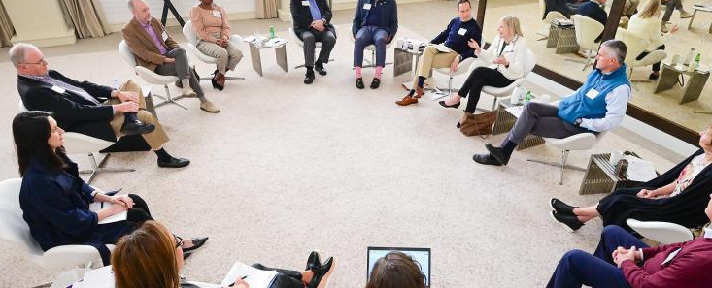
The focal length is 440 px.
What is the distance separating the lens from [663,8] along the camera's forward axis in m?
5.73

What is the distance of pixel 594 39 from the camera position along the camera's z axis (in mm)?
5260

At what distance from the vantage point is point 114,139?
354cm

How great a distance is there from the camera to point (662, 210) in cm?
243

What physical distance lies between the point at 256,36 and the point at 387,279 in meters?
4.74

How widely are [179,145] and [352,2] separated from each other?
5.15 meters

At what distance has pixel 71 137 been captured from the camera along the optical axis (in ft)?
10.9

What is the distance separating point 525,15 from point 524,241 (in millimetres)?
6099

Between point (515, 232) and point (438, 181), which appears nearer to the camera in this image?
point (515, 232)

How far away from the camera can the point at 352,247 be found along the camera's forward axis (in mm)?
2920

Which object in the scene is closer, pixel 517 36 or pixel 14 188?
pixel 14 188

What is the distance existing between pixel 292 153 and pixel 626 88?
108 inches

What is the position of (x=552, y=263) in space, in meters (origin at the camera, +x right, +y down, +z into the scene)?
(1.27, 0.77, 2.76)

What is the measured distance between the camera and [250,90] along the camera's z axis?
5320 millimetres

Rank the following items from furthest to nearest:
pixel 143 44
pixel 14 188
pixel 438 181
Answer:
pixel 143 44 → pixel 438 181 → pixel 14 188

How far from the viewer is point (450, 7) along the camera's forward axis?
8.48 meters

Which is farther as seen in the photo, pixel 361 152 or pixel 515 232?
pixel 361 152

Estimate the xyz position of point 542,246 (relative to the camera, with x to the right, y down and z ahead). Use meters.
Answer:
(1.27, 0.70, 2.90)

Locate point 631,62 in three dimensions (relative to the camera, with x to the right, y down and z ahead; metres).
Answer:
(3.16, -0.93, 4.91)

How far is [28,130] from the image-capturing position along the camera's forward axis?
2.23 meters

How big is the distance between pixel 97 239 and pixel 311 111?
8.94 ft

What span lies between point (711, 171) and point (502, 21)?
7.74 feet

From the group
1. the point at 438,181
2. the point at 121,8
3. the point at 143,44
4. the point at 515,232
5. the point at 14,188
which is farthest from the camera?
the point at 121,8
